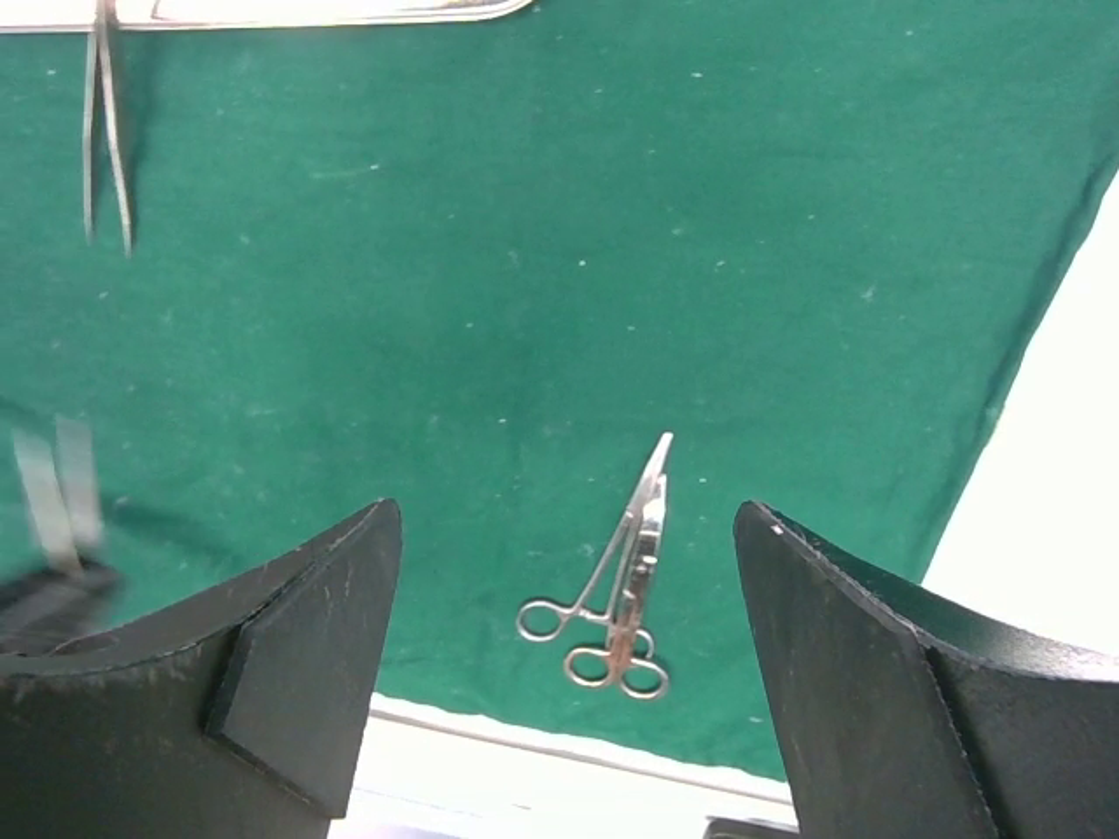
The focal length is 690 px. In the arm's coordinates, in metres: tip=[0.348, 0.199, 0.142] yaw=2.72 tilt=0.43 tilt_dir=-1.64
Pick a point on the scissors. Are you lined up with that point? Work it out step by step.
Scissors: pixel (635, 542)
Where the gripper would land: (623, 324)
Gap right in the picture ≈ 0.008 m
Gap up in the picture ≈ -0.104 m
Picture right, in the arm's axes = (cos(yaw), sin(yaw)) = (cos(2.72), sin(2.72)) = (-0.912, 0.409)
Picture up, in the arm's axes = (-sin(yaw), cos(yaw)) = (-0.409, -0.912)
Move = gap right * picture right + gap up * picture up = 0.008 * (-0.912, 0.409) + (-0.104) * (-0.409, -0.912) = (0.035, 0.098) m
Goal = tip + move = (0.348, 0.199) + (0.035, 0.098) = (0.383, 0.297) m
Length of the move = sqrt(0.035^2 + 0.098^2) = 0.104 m
Lined up (within 0.02 m)? 0.104 >= 0.02, so no
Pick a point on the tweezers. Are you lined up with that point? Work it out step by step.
Tweezers: pixel (102, 56)
Where the gripper would land: (623, 324)
Gap right in the picture ≈ -0.187 m
Gap up in the picture ≈ 0.092 m
Picture right, in the arm's axes = (cos(yaw), sin(yaw)) = (cos(2.72), sin(2.72)) = (-0.912, 0.409)
Picture up, in the arm's axes = (-sin(yaw), cos(yaw)) = (-0.409, -0.912)
Move = gap right * picture right + gap up * picture up = -0.187 * (-0.912, 0.409) + 0.092 * (-0.409, -0.912) = (0.133, -0.160) m
Goal = tip + move = (0.348, 0.199) + (0.133, -0.160) = (0.481, 0.039) m
Length of the move = sqrt(0.133^2 + (-0.160)^2) = 0.208 m
Lined up (within 0.02 m)? 0.208 >= 0.02, so no
